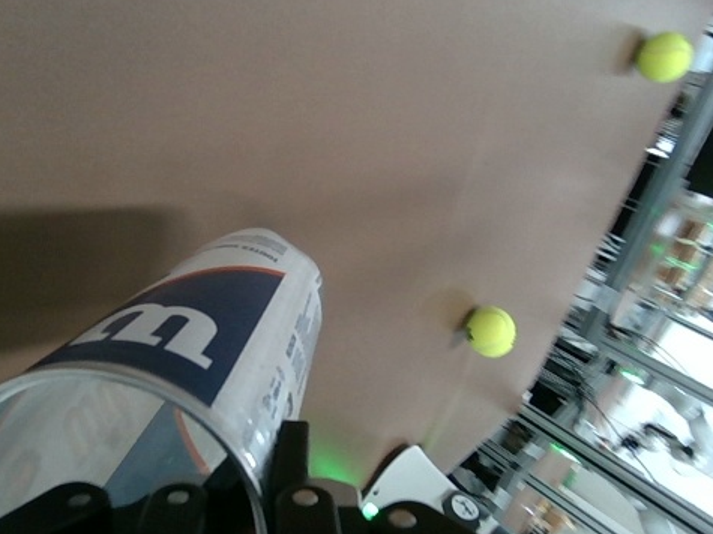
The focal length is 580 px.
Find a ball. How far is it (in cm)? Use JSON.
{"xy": [667, 54], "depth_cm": 76.9}
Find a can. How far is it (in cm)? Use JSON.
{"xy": [179, 386], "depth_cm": 13.4}
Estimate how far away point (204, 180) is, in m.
0.336
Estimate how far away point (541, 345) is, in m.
1.275
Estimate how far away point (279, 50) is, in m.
0.333
